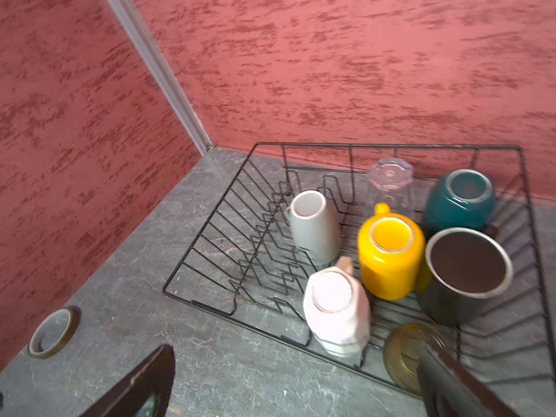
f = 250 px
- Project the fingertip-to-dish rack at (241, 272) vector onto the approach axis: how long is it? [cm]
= 33.3
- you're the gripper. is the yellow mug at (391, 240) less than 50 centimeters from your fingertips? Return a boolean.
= true
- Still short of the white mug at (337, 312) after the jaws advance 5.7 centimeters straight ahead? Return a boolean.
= true
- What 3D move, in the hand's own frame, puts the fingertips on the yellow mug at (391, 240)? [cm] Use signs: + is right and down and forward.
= (12.6, 7.6, 20.0)
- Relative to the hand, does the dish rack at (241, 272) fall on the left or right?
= left
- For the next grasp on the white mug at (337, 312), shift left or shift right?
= right
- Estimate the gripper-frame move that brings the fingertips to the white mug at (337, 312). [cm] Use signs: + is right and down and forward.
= (5.0, 11.6, 13.0)
